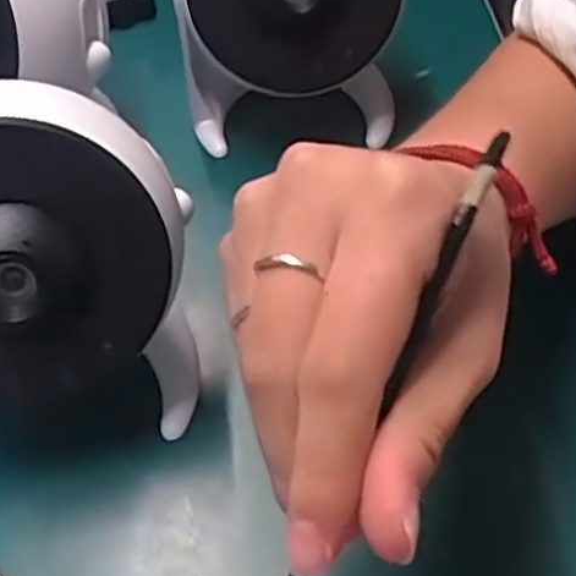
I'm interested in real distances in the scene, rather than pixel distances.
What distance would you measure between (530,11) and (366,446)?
0.782ft

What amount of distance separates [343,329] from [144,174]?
0.551ft

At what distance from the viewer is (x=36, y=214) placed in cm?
27.9

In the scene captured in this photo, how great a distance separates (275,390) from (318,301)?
0.070 feet

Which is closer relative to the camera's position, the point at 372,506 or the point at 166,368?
the point at 372,506

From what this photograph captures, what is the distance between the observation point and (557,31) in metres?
0.327

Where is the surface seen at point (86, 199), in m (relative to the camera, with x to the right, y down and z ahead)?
(-0.068, -0.030, 0.282)

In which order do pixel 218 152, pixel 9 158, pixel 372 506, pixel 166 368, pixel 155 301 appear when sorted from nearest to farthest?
pixel 372 506 → pixel 9 158 → pixel 155 301 → pixel 166 368 → pixel 218 152

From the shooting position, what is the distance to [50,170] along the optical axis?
0.275 m

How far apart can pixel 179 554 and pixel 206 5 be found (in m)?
0.254

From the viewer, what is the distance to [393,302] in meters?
0.176

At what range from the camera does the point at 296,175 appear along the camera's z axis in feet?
0.636

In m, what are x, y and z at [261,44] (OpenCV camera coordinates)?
(-0.013, -0.121, 0.413)

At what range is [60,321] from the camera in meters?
0.295

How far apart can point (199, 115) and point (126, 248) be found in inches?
7.31

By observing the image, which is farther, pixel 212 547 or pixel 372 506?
pixel 212 547

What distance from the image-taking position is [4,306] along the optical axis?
28.1cm

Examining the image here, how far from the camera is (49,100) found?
1.001 feet

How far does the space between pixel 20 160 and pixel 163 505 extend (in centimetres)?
14.5

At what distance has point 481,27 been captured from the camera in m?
0.658

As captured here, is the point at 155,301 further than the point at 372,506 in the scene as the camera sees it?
Yes

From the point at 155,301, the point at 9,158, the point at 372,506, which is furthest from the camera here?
the point at 155,301

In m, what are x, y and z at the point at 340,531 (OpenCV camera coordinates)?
(0.011, 0.051, 0.176)
